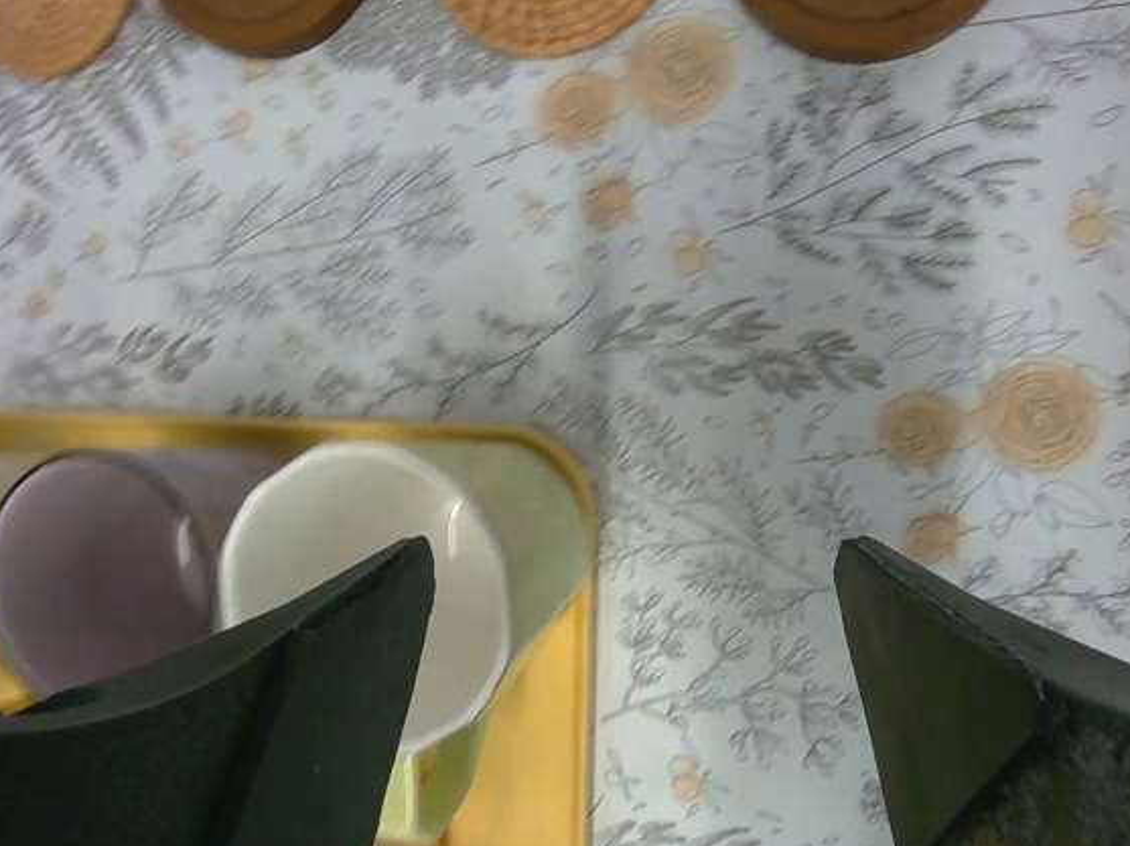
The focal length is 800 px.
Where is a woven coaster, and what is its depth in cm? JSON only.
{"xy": [524, 7], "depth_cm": 30.0}
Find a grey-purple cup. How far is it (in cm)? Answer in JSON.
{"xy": [106, 540], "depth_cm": 29.5}
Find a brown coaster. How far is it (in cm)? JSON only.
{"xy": [254, 7], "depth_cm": 31.6}
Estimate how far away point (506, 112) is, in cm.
30.9
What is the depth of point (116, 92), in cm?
34.2
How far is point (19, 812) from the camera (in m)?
0.05
